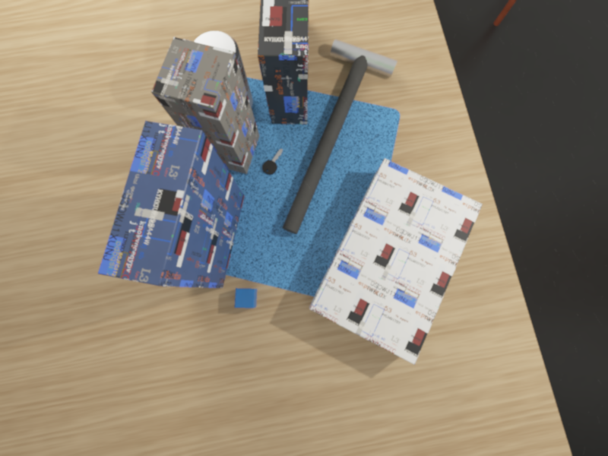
<question>I need to know which of the box at (284, 58) and the block at (245, 298) is farther from the camera.</question>
<answer>the block</answer>
<question>I'm trying to figure out if the key at (271, 164) or the spot at pixel (104, 270) is closer to the camera. Which?</question>
<answer>the spot at pixel (104, 270)</answer>
<question>I need the depth offset of the spot at pixel (470, 71) relative to the spot at pixel (42, 233), please.</question>
<answer>109.5 centimeters</answer>
